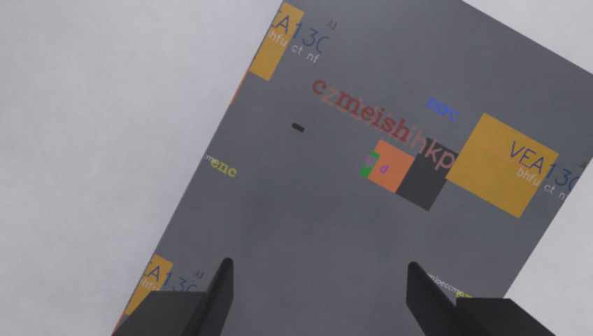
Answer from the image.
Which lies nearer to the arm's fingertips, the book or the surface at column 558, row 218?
book

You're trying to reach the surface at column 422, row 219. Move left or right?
right

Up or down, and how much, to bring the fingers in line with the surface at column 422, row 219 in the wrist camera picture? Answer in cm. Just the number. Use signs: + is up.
1.8

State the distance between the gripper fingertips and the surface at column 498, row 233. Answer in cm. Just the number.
8.4

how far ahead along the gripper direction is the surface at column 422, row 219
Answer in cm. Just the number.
2.5

